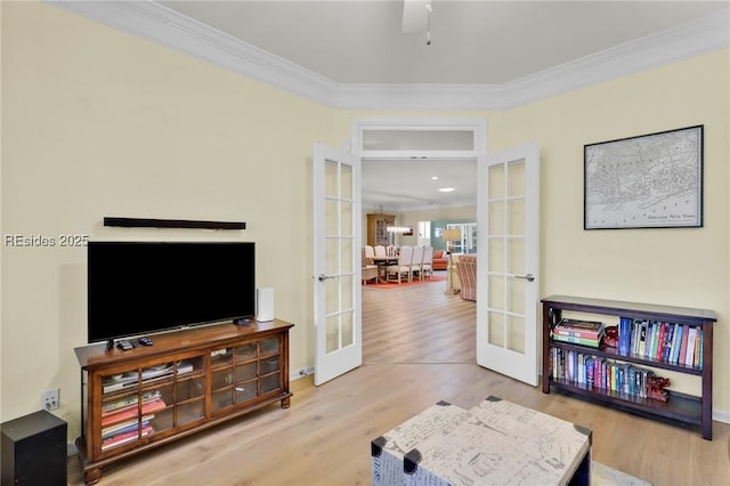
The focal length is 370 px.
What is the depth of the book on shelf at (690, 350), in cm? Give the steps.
Endpoints: (693, 328), (688, 367)
Physical size: about 25.4 cm
Size in pixels = sqrt((693 - 688)^2 + (367 - 328)^2) = 39 px
Depth = focal length * physical size / size in pixels = 370 * 25.4 / 39 = 241.0 cm
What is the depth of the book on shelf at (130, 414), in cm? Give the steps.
Endpoints: (101, 420), (164, 403)
Physical size: about 35.4 cm
Size in pixels = sqrt((164 - 101)^2 + (420 - 403)^2) = 65 px
Depth = focal length * physical size / size in pixels = 370 * 35.4 / 65 = 201.5 cm
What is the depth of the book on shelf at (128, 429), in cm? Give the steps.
Endpoints: (101, 433), (154, 417)
Physical size: about 29.4 cm
Size in pixels = sqrt((154 - 101)^2 + (433 - 417)^2) = 55 px
Depth = focal length * physical size / size in pixels = 370 * 29.4 / 55 = 197.8 cm
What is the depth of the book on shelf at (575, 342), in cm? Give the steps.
Endpoints: (551, 338), (600, 343)
Physical size: about 36.9 cm
Size in pixels = sqrt((600 - 551)^2 + (343 - 338)^2) = 49 px
Depth = focal length * physical size / size in pixels = 370 * 36.9 / 49 = 278.6 cm
